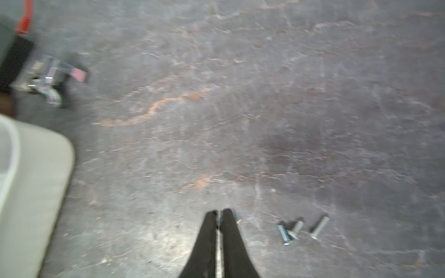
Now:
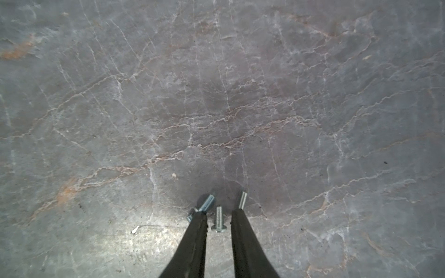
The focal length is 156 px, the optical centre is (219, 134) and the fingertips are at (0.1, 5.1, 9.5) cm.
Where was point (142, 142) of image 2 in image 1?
[255, 161]
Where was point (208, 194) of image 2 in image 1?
[298, 213]
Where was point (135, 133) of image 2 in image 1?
[251, 154]
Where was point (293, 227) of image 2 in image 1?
[378, 272]
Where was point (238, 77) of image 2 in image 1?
[335, 129]
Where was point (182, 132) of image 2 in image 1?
[285, 161]
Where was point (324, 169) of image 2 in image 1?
[419, 226]
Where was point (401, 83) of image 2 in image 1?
out of view
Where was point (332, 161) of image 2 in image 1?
[430, 221]
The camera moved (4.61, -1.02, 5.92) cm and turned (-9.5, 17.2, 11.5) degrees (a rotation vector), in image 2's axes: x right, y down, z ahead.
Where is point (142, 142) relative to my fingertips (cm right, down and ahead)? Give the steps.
Match in image 1: (255, 161)
Lens distortion: small
Corrected for the turn = (255, 161) rotated by (9.5, -17.2, -11.5) degrees = (209, 132)
Disparity in x = 209 − 142 = 67 px
Pixels from centre = 209 − 219 = -10 px
Depth = (focal length × move right − pixels from centre × move ahead) / disparity = (156 × 4.61 − (-10) × 5.92) / 67 = (719.16 − (-59.2)) / 67 = 778.36 / 67 = 11.6 cm
Right of the camera = (x − centre x) × depth / focal length = (142 − 219) × 11.6 / 156 = -5.7 cm
Down from the camera = (y − centre y) × depth / focal length = (142 − 134) × 11.6 / 156 = 0.6 cm
Offset = (right, down, depth) − fingertips = (-5.7, 0.6, 11.6) − (0.1, 5.1, 9.5) = (-5.8, -4.5, 2.1) cm
Between the fingers? no
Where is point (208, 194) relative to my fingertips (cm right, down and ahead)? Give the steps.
Match in image 1: (298, 213)
Lens distortion: small
Corrected for the turn = (298, 213) rotated by (9.5, -17.2, -11.5) degrees = (252, 167)
Disparity in x = 252 − 208 = 44 px
Pixels from centre = 252 − 219 = 33 px
Depth = (focal length × move right − pixels from centre × move ahead) / disparity = (156 × 4.61 − 33 × 5.92) / 44 = (719.16 − 195.36) / 44 = 523.8 / 44 = 11.9 cm
Right of the camera ≈ -0.8 cm
Down from the camera ≈ 4.3 cm
Offset = (right, down, depth) − fingertips = (-0.8, 4.3, 11.9) − (0.1, 5.1, 9.5) = (-0.9, -0.8, 2.4) cm
Between the fingers? no
